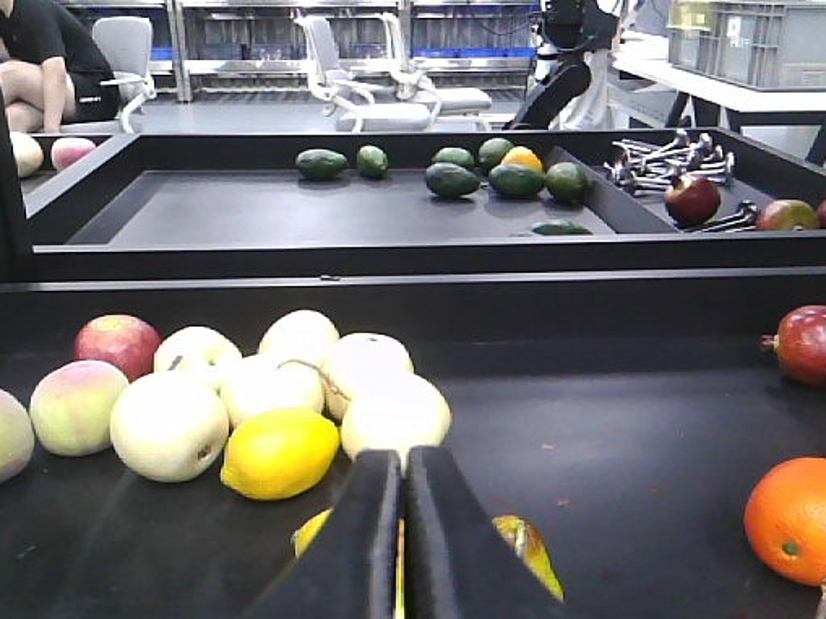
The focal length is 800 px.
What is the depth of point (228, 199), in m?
1.381
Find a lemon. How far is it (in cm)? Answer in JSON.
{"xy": [279, 454], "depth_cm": 57.6}
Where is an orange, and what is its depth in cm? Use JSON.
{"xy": [813, 515], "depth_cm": 48.5}
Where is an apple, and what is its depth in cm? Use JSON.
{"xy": [167, 423], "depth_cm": 59.0}
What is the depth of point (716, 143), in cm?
155.7
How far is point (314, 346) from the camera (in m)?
0.712
